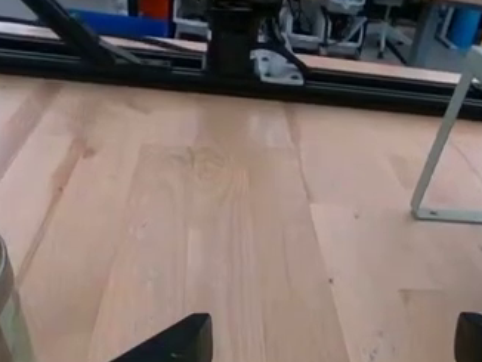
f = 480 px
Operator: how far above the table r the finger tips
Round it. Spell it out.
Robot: thirteen centimetres
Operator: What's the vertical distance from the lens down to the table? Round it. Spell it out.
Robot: twenty-one centimetres
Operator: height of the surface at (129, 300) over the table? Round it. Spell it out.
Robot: zero centimetres
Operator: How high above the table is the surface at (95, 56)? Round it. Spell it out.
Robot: three centimetres
